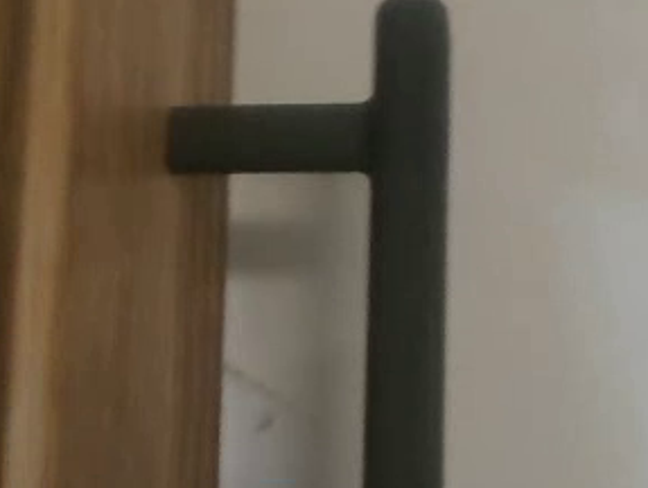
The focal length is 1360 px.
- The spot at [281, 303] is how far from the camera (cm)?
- It's about 32.6 cm away.
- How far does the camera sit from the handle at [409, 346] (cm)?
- I'd say 25.1 cm.
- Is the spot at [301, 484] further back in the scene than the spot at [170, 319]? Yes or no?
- yes
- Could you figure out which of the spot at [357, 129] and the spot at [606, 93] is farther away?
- The spot at [606, 93] is more distant.
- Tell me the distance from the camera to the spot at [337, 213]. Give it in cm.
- Close to 32.9 cm.
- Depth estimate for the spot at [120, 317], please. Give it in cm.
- The camera is 24.0 cm from the spot at [120, 317].
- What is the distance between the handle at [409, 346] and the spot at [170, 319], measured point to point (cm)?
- Straight line: 5.3 cm.
